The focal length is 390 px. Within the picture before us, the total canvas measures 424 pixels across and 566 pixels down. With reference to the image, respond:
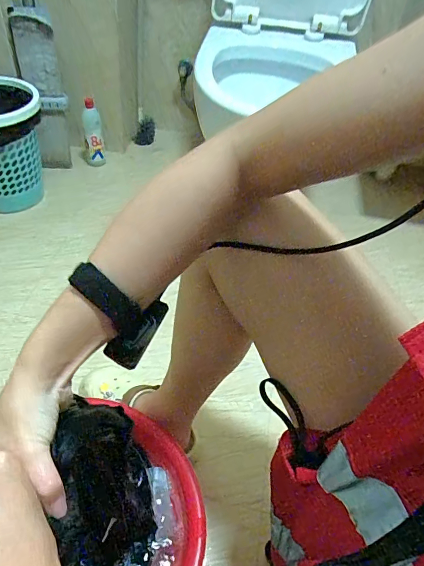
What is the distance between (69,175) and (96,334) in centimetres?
107.6

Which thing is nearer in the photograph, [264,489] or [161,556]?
[161,556]

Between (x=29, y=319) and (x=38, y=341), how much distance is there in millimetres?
642

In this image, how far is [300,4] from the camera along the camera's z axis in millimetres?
1052

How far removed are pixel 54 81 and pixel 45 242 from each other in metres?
0.481

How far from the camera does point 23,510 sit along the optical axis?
21.2cm

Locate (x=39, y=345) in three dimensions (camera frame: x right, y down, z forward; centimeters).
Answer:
(-13.0, 4.7, 28.1)

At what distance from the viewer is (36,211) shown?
3.694ft

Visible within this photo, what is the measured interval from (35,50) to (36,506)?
1195mm

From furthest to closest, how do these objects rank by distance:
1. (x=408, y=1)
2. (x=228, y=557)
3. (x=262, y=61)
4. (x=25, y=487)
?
(x=408, y=1) → (x=262, y=61) → (x=228, y=557) → (x=25, y=487)

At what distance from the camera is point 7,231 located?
104.6cm

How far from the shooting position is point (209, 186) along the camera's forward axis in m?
0.329

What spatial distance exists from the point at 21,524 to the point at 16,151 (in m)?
1.019

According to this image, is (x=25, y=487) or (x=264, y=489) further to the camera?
(x=264, y=489)

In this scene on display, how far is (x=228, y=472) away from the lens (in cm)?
66.4

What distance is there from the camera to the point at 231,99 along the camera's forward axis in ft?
3.445

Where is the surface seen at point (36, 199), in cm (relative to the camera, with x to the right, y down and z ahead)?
(-51.6, -24.2, 114.4)

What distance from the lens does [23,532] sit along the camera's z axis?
0.202 meters

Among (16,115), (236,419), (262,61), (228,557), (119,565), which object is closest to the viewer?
(119,565)

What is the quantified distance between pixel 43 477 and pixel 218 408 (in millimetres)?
531

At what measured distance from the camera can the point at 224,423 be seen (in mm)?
726

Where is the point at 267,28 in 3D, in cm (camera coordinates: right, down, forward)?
(12.8, -60.9, 107.7)

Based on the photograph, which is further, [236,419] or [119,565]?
[236,419]
